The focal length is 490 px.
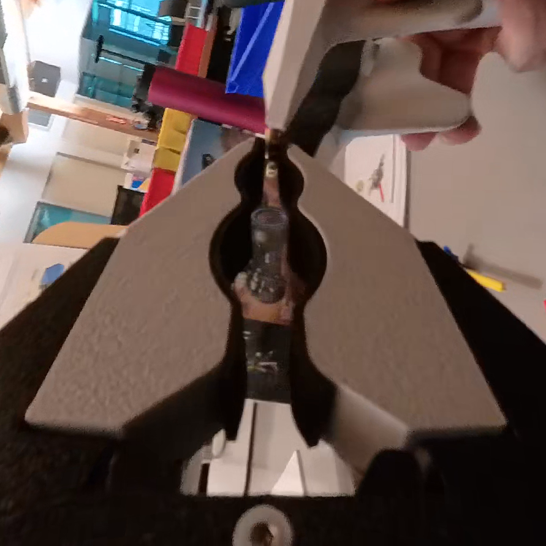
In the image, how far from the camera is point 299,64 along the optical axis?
13.6cm

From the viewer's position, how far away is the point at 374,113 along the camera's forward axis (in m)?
0.176

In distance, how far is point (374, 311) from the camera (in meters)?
0.083

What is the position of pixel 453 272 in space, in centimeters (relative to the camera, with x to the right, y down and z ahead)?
(3.3, -0.1, 9.0)

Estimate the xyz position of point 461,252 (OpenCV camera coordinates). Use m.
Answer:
(0.107, -0.014, 0.279)

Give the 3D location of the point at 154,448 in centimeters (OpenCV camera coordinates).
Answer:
(-1.5, 2.2, 6.9)

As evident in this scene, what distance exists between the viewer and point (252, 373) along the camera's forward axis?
465mm

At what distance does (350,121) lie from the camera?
0.175m

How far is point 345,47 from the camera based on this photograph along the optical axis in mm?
192

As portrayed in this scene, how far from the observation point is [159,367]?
7.5 centimetres

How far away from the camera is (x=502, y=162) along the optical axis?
257 mm

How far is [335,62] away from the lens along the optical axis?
0.622 ft
